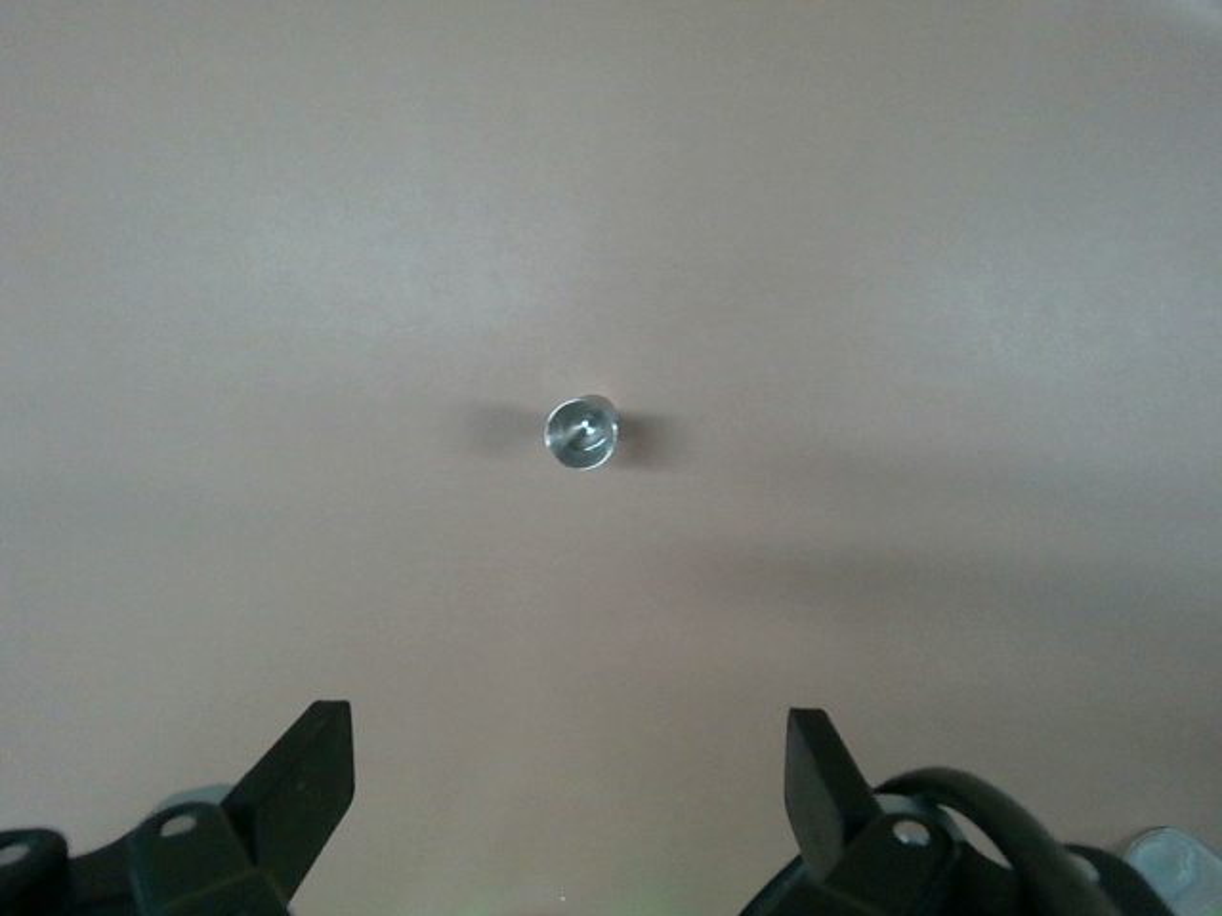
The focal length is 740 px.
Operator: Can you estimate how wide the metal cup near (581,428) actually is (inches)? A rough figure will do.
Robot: Around 2 in
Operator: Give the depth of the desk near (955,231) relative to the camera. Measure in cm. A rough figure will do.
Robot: Around 59 cm
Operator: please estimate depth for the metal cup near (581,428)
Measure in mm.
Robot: Around 512 mm
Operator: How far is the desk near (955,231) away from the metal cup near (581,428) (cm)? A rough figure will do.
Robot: Around 34 cm
